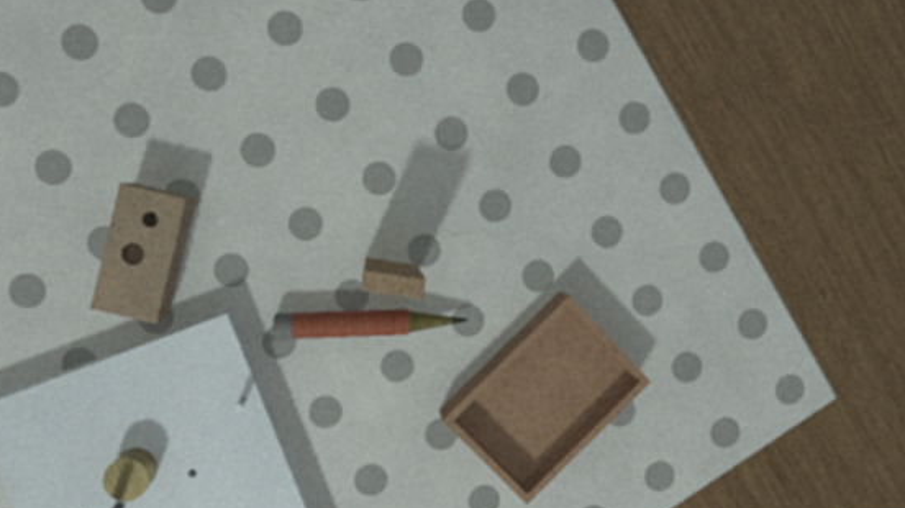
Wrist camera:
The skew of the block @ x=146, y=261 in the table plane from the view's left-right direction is 76 deg.
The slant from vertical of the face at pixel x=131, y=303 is 90 deg.
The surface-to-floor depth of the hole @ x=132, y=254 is 1cm.
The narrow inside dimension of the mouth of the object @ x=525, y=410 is 6cm.
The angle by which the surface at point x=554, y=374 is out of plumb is 90 deg.
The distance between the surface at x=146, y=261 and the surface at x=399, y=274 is 14cm.
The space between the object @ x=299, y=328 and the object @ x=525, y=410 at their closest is 3cm.
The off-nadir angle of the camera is 9 deg.
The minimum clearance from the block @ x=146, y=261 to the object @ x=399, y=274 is 10cm.
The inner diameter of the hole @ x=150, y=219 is 1cm.
